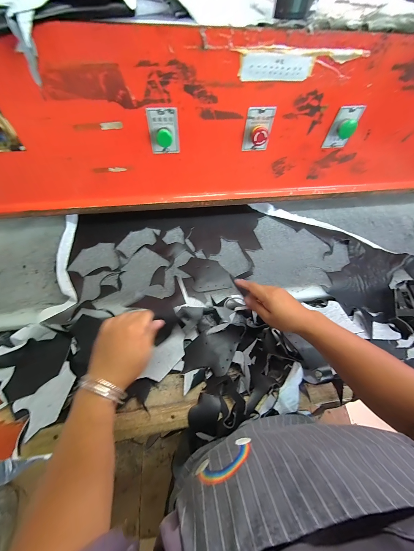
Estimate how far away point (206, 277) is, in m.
0.56
